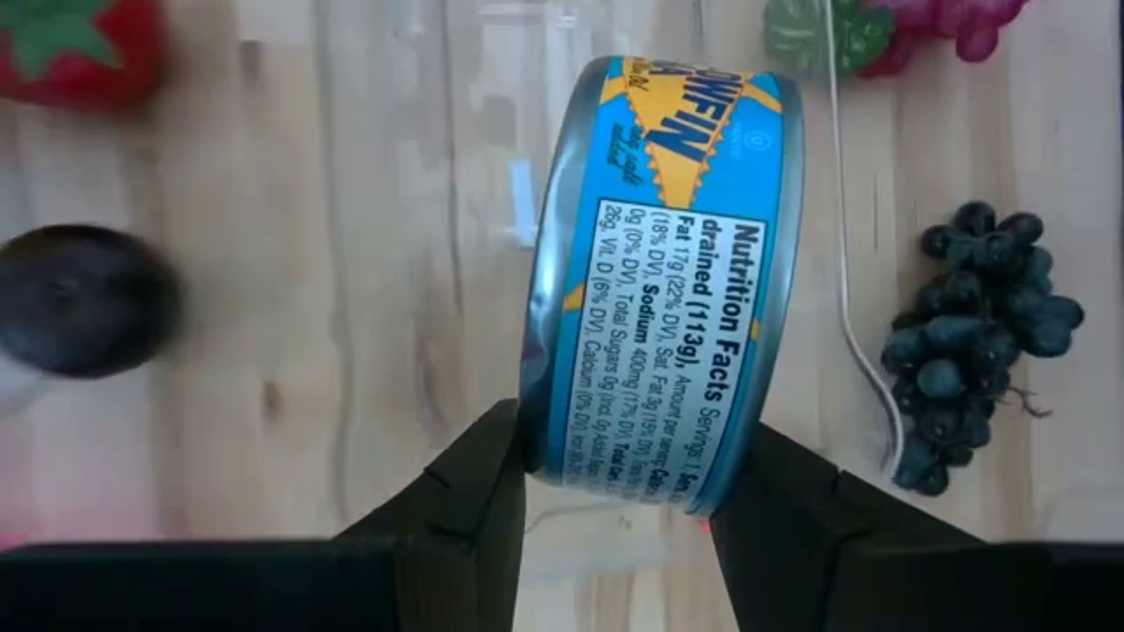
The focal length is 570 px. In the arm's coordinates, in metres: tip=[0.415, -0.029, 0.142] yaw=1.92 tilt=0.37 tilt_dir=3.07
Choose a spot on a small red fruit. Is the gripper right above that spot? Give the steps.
Small red fruit: at (83, 53)
Spot straight below the gripper: (619, 420)
Gap right in the picture ≈ -0.158 m
Gap up in the picture ≈ 0.109 m
Picture right, in the arm's axes = (cos(yaw), sin(yaw)) = (cos(1.92), sin(1.92)) = (-0.342, 0.940)
Picture up, in the arm's axes = (-sin(yaw), cos(yaw)) = (-0.940, -0.342)
Move = gap right × picture right + gap up × picture up = -0.158 × (-0.342, 0.940) + 0.109 × (-0.940, -0.342) = (-0.048, -0.186) m
Target = tip + move = (0.415, -0.029) + (-0.048, -0.186) = (0.367, -0.215) m
Distance to move = √((-0.048)² + (-0.186)²) = 0.192 m
Lined up (within 0.02 m)? 0.192 ≥ 0.02, so no
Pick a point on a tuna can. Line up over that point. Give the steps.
Tuna can: at (670, 229)
Spot straight below the gripper: (619, 420)
Gap right in the picture ≈ -0.002 m
Gap up in the picture ≈ 0.032 m
Picture right, in the arm's axes = (cos(yaw), sin(yaw)) = (cos(1.92), sin(1.92)) = (-0.342, 0.940)
Picture up, in the arm's axes = (-sin(yaw), cos(yaw)) = (-0.940, -0.342)
Move = gap right × picture right + gap up × picture up = -0.002 × (-0.342, 0.940) + 0.032 × (-0.940, -0.342) = (-0.029, -0.013) m
Target = tip + move = (0.415, -0.029) + (-0.029, -0.013) = (0.386, -0.042) m
Distance to move = √((-0.029)² + (-0.013)²) = 0.032 m
Lined up before moving (within 0.02 m)? 0.032 ≥ 0.02, so no
